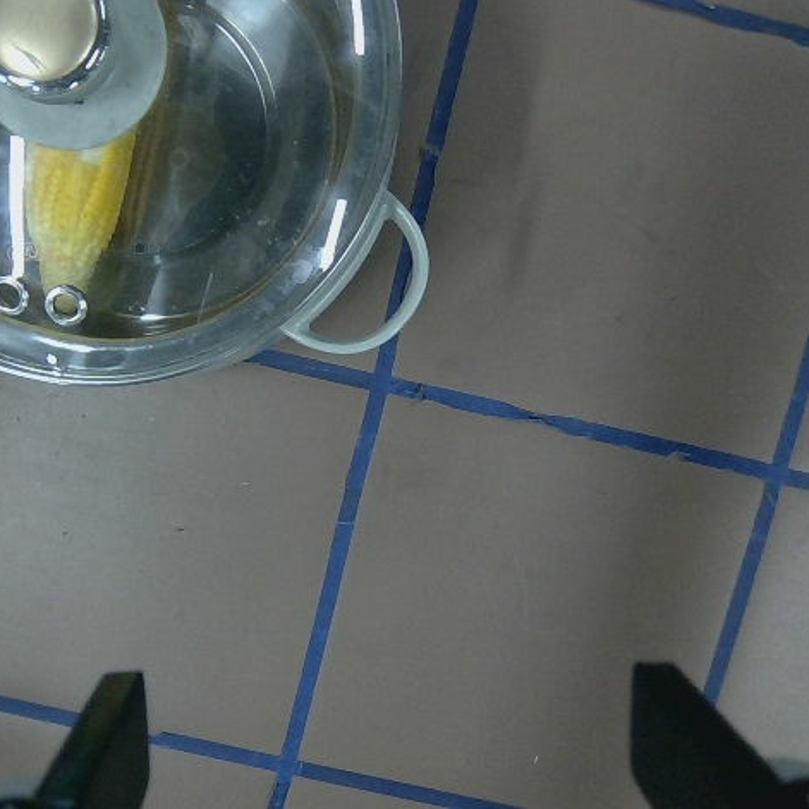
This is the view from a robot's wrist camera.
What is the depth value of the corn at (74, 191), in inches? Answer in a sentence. It's roughly 14.1 inches from the lens.
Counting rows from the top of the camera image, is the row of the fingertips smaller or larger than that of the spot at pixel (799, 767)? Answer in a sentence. The row number is smaller for the fingertips.
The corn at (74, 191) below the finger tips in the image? No.
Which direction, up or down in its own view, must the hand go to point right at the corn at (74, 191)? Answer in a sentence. It's up.
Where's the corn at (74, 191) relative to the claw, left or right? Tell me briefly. left
